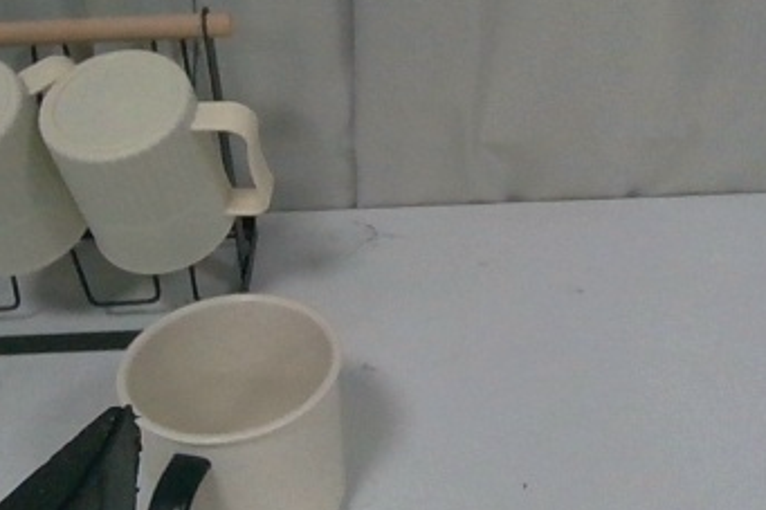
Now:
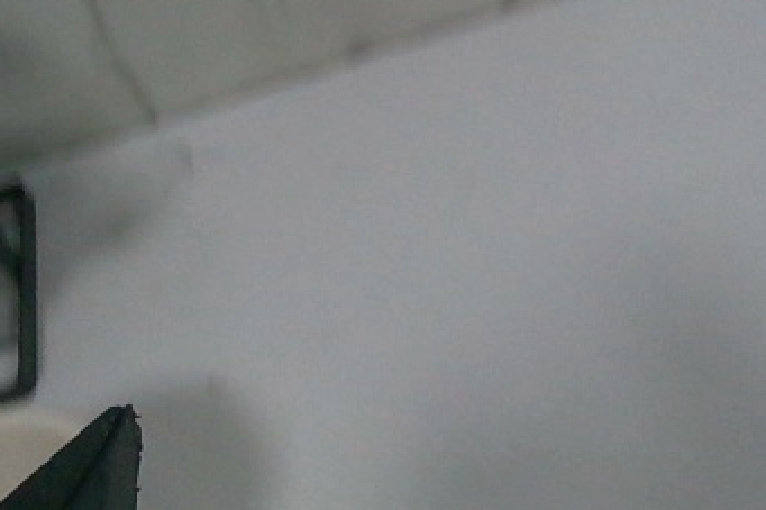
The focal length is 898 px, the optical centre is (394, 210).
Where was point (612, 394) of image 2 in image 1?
[652, 437]
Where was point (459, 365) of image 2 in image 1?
[545, 395]
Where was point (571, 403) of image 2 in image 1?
[621, 435]
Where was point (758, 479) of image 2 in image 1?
[746, 509]
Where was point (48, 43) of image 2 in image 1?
[313, 123]
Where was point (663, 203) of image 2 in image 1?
[717, 337]
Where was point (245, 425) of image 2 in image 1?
[384, 395]
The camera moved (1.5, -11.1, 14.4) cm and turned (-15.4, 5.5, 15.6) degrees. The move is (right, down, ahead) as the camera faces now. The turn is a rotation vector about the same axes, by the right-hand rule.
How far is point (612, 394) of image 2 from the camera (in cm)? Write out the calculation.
In image 1: (652, 437)
Lens distortion: small
With the camera's turn undone = (652, 437) rotated by (15.4, -5.5, -15.6) degrees = (574, 129)
Parallax in y = 129 - 394 = -265 px
Pixels from centre = 129 - 210 = -81 px
Depth = (focal length * move down - pixels from centre * move ahead) / parallax = (898 * (-11.1) - (-81) * 14.4) / (-265) = (-9967.8 - (-1166.4)) / (-265) = -8801.4 / (-265) = 33.2 cm
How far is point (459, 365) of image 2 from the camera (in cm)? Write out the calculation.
In image 1: (545, 395)
Lens distortion: small
With the camera's turn undone = (545, 395) rotated by (15.4, -5.5, -15.6) degrees = (467, 118)
Parallax in y = 118 - 365 = -247 px
Pixels from centre = 118 - 210 = -92 px
Depth = (focal length * move down - pixels from centre * move ahead) / parallax = (898 * (-11.1) - (-92) * 14.4) / (-247) = (-9967.8 - (-1324.8)) / (-247) = -8643 / (-247) = 35.0 cm
